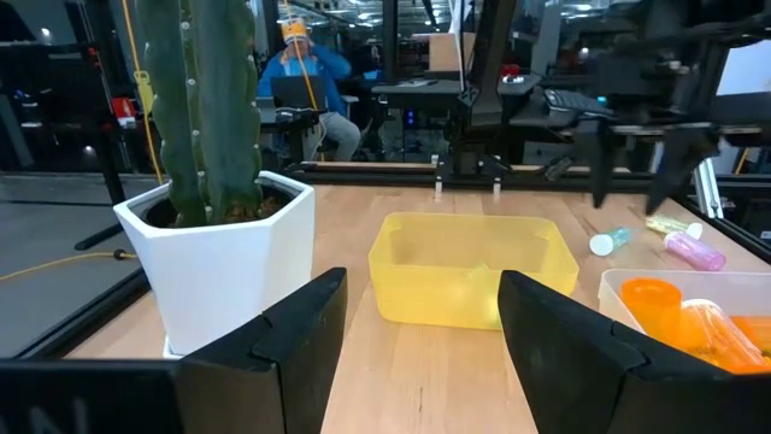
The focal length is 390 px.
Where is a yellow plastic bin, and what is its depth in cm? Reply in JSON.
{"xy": [440, 253], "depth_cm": 47.4}
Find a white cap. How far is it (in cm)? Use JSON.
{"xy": [600, 242], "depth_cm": 48.7}
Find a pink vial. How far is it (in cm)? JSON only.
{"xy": [700, 254], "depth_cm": 45.4}
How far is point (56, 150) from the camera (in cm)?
350.2
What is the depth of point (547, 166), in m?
0.73
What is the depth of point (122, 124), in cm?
214.9
